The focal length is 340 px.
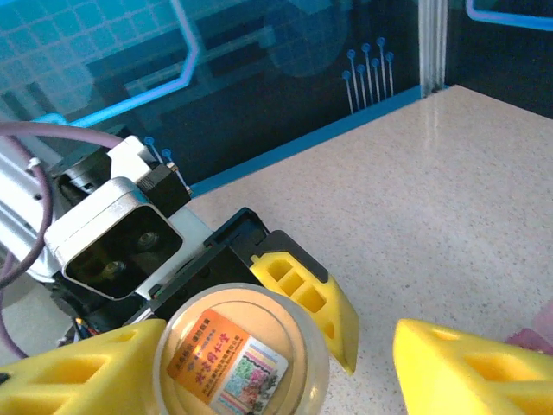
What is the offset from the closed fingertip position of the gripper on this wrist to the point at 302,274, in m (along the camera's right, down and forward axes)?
(0.010, -0.005, 0.064)

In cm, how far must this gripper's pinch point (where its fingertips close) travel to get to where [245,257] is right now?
8.1

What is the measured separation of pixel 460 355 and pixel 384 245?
0.431m

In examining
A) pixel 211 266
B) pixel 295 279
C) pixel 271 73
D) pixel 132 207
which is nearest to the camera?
pixel 132 207

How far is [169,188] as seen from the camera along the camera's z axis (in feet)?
0.502

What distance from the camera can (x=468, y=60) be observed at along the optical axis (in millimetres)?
707

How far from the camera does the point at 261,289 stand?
88 millimetres

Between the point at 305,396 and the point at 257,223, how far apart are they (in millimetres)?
124

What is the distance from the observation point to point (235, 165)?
78.4cm

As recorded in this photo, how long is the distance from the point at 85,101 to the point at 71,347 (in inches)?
25.85

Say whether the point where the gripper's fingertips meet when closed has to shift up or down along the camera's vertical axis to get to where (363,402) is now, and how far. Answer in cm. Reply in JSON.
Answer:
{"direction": "down", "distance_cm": 16.2}

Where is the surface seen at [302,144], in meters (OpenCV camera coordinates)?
(0.057, -0.150, 0.770)

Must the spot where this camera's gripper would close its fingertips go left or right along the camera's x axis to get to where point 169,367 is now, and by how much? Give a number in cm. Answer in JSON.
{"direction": "left", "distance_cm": 2.7}

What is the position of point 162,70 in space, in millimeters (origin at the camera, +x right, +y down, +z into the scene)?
(-213, -260, 622)

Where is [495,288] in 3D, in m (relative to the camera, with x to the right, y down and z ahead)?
(0.256, 0.091, 0.394)

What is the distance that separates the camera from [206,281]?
181 mm

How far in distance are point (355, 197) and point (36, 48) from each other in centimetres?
57.9

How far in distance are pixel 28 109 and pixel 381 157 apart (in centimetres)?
64.0

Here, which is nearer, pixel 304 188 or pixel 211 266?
pixel 211 266

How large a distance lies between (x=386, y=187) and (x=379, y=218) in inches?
2.97

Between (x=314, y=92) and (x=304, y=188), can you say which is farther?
(x=314, y=92)

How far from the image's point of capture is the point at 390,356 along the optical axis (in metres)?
0.370

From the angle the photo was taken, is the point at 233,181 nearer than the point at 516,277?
No

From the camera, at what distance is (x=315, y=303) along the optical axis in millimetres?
153

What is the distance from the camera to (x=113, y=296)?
0.149m

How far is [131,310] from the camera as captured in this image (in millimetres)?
480

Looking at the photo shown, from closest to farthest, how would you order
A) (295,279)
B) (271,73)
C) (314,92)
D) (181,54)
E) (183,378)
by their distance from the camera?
(183,378) < (295,279) < (181,54) < (271,73) < (314,92)
